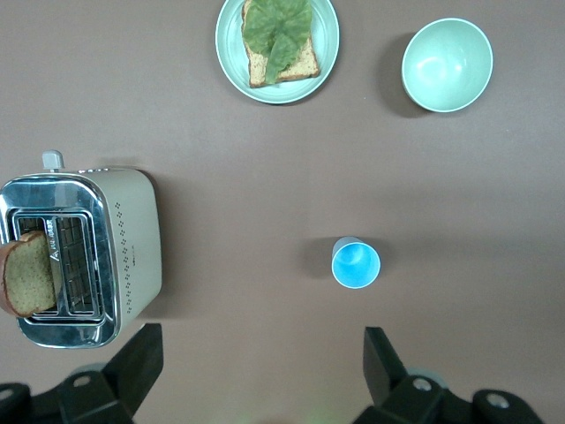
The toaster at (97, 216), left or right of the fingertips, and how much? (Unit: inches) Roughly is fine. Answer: Left by 9 in
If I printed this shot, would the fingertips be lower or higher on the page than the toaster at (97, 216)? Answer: Lower
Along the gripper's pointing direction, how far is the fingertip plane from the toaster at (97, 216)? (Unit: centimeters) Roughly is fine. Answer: 29 cm
